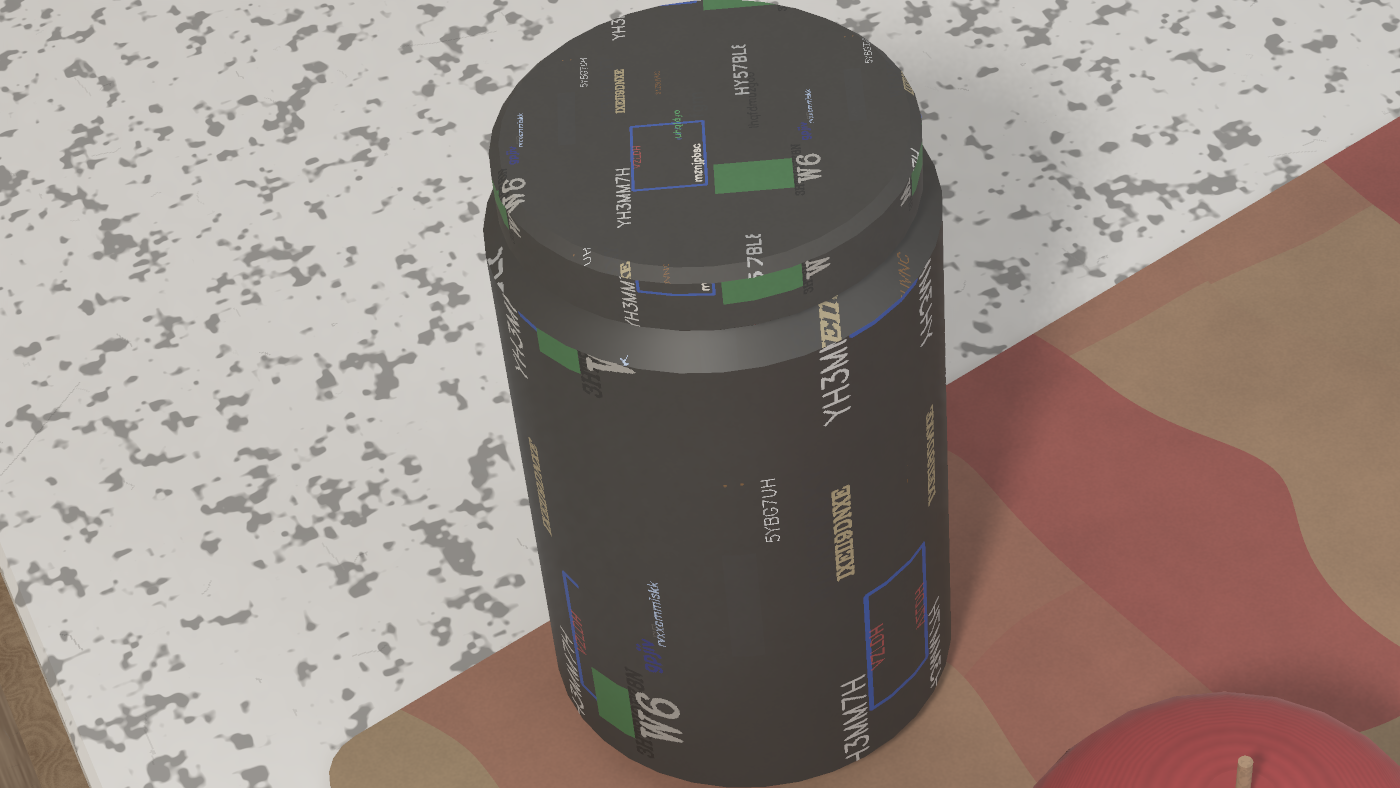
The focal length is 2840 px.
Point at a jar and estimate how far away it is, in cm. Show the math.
Position in the image: (729, 384)
Edges: (511, 398), (945, 389)
Apparent span = sqrt((945 - 511)^2 + (398 - 389)^2) = 434 px
Physical span: about 8.1 cm
Depth = focal length * physical span / apparent span = 2840 * 8.1 / 434 = 53.0 cm
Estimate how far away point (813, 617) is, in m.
0.54
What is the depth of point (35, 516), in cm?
65.3
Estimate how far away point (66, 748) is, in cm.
158.2
